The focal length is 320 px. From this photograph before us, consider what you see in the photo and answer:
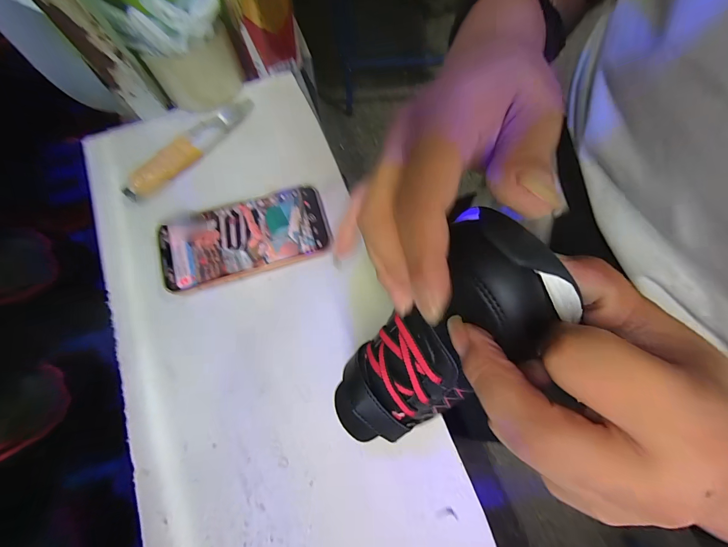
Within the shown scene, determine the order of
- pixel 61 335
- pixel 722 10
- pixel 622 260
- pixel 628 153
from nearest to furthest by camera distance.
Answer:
pixel 722 10 → pixel 628 153 → pixel 622 260 → pixel 61 335

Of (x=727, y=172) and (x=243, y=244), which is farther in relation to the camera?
(x=243, y=244)

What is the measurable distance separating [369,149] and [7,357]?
1.22 m

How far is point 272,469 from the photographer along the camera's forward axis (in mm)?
277

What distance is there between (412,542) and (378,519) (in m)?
0.03

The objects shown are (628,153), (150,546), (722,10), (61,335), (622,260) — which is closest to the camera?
(722,10)

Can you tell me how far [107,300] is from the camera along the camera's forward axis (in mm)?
321

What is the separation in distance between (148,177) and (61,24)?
0.427 feet

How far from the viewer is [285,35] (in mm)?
383

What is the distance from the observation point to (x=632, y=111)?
0.579 feet

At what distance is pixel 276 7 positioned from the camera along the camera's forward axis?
1.093 feet

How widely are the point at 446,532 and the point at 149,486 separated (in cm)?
25.1

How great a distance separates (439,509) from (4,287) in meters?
0.46

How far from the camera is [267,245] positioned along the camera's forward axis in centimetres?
32.0

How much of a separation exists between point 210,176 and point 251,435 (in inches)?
10.31

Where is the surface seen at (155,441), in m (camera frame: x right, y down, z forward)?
(-0.183, 0.148, 0.285)

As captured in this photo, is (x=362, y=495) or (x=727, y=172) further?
(x=362, y=495)

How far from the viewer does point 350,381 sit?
199 millimetres

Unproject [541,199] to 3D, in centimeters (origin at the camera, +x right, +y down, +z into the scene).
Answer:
(6.1, -2.5, 11.1)

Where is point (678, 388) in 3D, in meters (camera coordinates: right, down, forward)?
(0.095, 0.035, 0.098)

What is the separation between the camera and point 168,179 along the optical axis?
34.2 cm

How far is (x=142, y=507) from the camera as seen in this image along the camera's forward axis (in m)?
0.27

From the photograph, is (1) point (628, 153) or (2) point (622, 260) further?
(2) point (622, 260)
